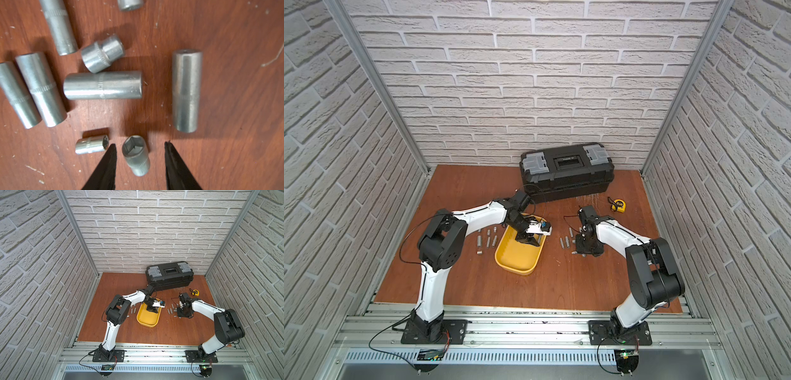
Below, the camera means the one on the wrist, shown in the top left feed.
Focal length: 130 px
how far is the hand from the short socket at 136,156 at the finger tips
Roughly 9 mm
